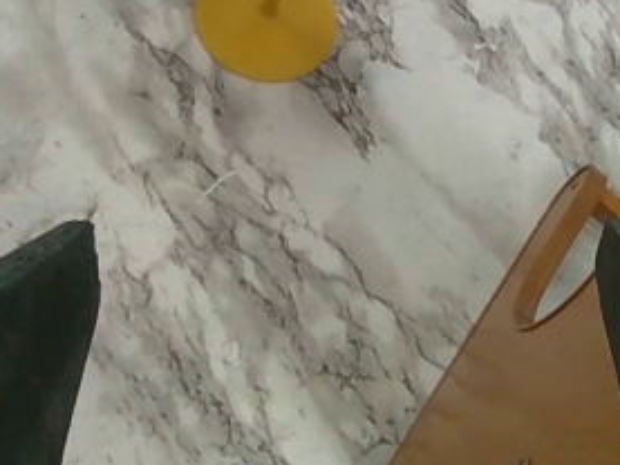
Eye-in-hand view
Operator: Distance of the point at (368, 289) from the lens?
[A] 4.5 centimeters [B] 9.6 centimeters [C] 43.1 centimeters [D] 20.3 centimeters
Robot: [C] 43.1 centimeters
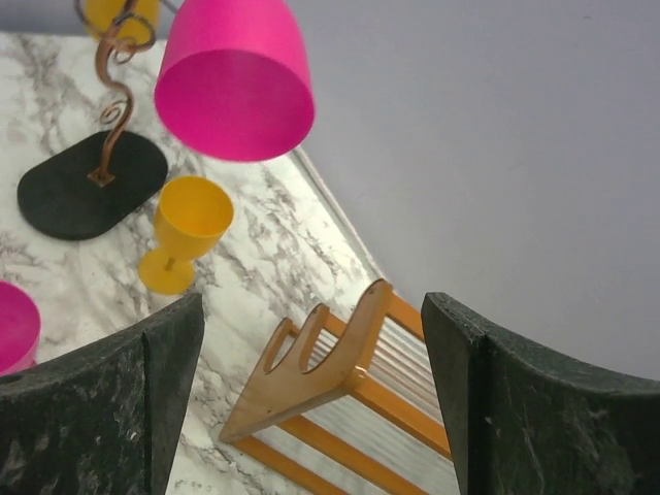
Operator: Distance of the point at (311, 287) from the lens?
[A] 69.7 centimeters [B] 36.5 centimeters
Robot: [A] 69.7 centimeters
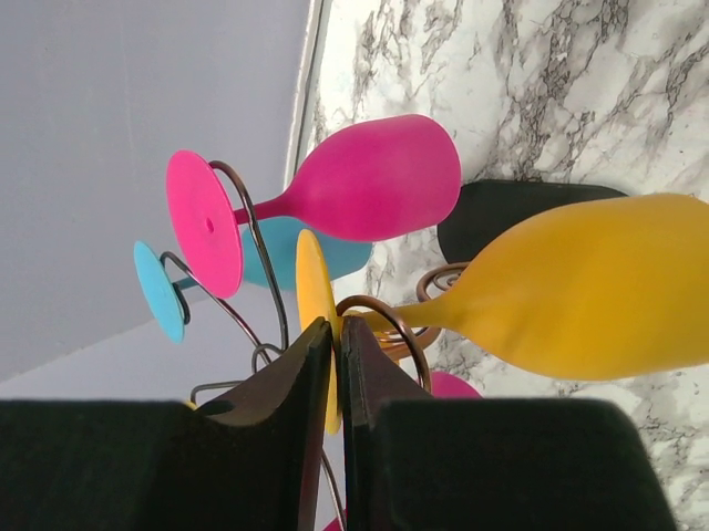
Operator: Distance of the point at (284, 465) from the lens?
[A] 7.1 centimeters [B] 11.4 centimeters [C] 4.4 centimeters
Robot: [A] 7.1 centimeters
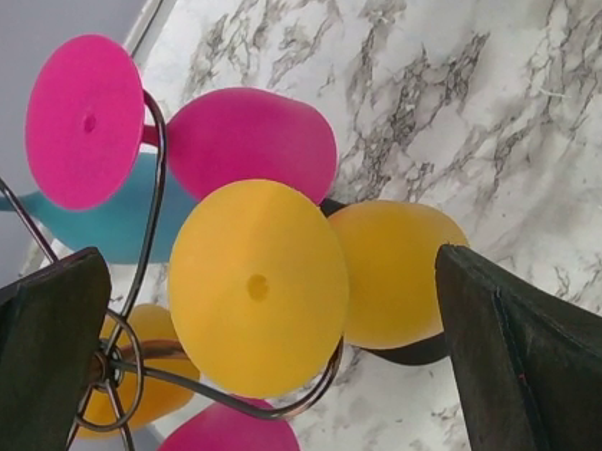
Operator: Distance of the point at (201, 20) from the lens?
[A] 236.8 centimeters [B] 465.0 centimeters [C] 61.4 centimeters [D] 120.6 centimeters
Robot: [C] 61.4 centimeters
